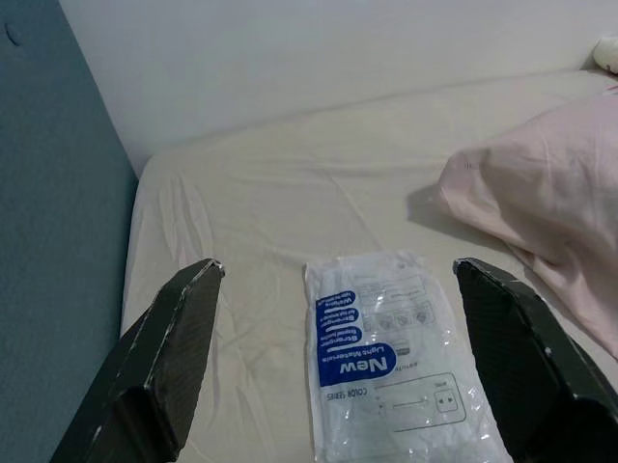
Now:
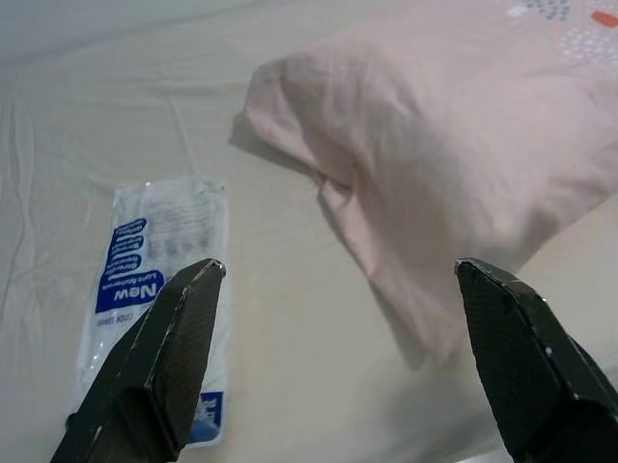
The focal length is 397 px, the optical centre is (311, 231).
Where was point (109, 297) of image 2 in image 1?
[334, 370]
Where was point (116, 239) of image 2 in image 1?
[323, 311]
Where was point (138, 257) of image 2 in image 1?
[357, 329]
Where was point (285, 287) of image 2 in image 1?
hidden
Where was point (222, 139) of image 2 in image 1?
[401, 217]
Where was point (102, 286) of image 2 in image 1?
[322, 359]
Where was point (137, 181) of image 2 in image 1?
[323, 255]
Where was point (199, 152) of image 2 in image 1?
[381, 229]
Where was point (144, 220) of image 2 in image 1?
[351, 292]
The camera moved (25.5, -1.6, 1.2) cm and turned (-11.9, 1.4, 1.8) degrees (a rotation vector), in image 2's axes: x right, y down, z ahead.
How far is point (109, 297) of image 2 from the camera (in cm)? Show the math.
Same point in image 1: (334, 370)
Lens distortion: small
Corrected for the turn = (334, 370) rotated by (11.9, -1.4, -1.8) degrees = (326, 282)
Parallax in x = 326 − 109 = 217 px
Pixels from centre = 326 − 311 = 15 px
Depth = (focal length × move right − pixels from centre × move ahead) / parallax = (397 × 25.5 − 15 × 1.2) / 217 = (10123.5 − 18) / 217 = 10105.5 / 217 = 46.6 cm
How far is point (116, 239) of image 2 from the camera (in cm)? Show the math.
Same point in image 1: (323, 311)
Lens distortion: small
Corrected for the turn = (323, 311) rotated by (11.9, -1.4, -1.8) degrees = (314, 227)
Parallax in x = 314 − 116 = 198 px
Pixels from centre = 314 − 311 = 3 px
Depth = (focal length × move right − pixels from centre × move ahead) / parallax = (397 × 25.5 − 3 × 1.2) / 198 = (10123.5 − 3.6) / 198 = 10119.9 / 198 = 51.1 cm
